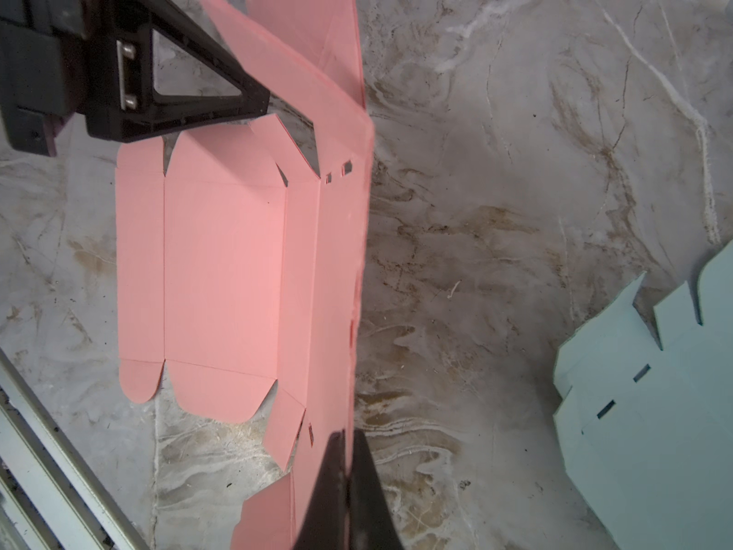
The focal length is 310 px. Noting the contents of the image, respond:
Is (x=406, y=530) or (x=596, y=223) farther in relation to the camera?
(x=596, y=223)

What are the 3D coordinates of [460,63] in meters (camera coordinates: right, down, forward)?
(0.093, -0.199, 0.314)

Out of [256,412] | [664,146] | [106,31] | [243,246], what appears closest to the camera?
[106,31]

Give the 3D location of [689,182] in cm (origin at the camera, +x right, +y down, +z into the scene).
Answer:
(29.8, -8.0, 30.6)

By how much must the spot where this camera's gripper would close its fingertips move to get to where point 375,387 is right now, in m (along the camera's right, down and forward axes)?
(0.014, 0.038, 0.164)

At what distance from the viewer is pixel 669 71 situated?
1.067 ft

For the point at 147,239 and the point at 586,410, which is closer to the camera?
the point at 147,239

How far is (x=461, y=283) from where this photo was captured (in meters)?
0.277

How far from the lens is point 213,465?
0.241m

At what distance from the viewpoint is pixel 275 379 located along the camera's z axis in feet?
0.784

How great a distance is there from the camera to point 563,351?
0.232 m

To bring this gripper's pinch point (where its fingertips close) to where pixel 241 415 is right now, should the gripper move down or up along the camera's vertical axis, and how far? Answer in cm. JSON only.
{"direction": "down", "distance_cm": 5.7}

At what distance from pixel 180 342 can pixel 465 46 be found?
0.375 metres

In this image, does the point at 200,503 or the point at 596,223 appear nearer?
the point at 200,503

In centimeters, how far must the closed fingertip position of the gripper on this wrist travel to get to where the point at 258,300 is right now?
15.8

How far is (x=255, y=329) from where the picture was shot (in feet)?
0.769

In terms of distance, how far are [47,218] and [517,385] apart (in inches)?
17.34

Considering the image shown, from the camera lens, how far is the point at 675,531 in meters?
0.254

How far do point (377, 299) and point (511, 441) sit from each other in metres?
0.151

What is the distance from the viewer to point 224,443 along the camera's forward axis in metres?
0.244

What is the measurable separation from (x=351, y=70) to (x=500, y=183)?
0.237 metres

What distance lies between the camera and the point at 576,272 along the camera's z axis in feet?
0.935

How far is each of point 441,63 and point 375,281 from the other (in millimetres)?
219

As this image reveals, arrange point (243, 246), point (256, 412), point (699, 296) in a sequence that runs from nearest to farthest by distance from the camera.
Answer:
1. point (243, 246)
2. point (256, 412)
3. point (699, 296)

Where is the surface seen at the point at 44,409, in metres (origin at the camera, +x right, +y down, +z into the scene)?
(-0.269, 0.105, 0.240)

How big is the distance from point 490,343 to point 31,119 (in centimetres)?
30.3

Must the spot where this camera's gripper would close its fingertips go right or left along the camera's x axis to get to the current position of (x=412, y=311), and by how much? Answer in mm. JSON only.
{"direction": "right", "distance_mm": 46}
